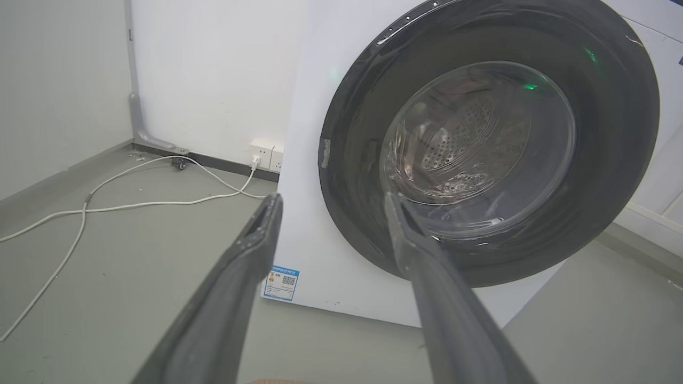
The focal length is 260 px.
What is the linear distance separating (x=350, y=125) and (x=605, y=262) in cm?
156.6

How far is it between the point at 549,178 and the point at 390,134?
28.2 centimetres

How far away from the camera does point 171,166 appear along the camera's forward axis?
111.1 centimetres

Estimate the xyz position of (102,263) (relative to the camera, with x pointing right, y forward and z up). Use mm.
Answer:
(-615, 658, -207)

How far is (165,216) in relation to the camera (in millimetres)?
858

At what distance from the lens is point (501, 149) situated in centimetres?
45.4

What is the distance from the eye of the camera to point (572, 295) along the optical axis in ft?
3.093

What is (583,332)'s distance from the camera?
80.0 centimetres

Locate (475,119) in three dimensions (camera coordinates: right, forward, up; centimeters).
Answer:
(22.5, 43.0, 10.6)

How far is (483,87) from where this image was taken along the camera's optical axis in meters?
0.393

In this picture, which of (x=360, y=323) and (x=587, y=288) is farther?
(x=587, y=288)

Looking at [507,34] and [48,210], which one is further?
[48,210]

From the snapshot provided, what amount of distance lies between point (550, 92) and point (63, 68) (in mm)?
1177

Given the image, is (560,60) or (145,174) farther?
(145,174)

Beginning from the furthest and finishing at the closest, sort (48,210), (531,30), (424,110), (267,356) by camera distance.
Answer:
(48,210), (267,356), (424,110), (531,30)

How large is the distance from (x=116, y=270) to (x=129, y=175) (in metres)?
0.492

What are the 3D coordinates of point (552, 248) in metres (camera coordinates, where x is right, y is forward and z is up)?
(0.379, 0.454, -0.115)

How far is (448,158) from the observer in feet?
1.552

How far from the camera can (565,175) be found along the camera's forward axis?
415 millimetres

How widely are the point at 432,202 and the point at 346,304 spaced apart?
332 millimetres

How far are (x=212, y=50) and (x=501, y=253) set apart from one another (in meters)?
1.075

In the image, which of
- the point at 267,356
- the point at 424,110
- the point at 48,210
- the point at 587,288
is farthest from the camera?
the point at 587,288

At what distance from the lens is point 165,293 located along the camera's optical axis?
0.632 m
